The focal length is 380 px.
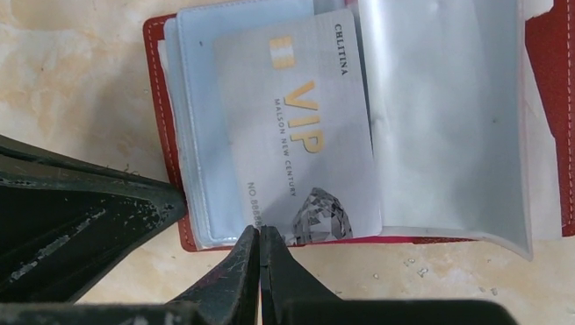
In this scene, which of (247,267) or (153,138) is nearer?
(247,267)

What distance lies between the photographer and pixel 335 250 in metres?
0.162

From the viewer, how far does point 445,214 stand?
136 millimetres

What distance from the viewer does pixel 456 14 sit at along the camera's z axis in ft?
0.413

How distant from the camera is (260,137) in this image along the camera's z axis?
0.147 metres

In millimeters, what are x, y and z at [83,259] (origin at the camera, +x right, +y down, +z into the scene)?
(-74, 35, 133)

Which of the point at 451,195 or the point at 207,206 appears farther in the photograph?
the point at 207,206

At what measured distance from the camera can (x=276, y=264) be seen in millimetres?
100

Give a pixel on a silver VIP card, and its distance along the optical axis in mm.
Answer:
(295, 135), 146 mm

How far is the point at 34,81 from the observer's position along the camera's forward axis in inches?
6.96

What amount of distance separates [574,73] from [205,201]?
141 millimetres

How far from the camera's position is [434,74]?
130 millimetres

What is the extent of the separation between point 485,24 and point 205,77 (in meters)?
0.097

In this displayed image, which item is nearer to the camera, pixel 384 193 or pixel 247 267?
pixel 247 267

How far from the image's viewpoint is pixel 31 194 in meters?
0.114

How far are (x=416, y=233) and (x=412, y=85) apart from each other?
0.178 ft

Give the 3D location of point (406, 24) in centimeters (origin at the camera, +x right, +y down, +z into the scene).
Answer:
(4.0, -4.7, 13.4)

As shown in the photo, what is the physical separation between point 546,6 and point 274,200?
0.115 m
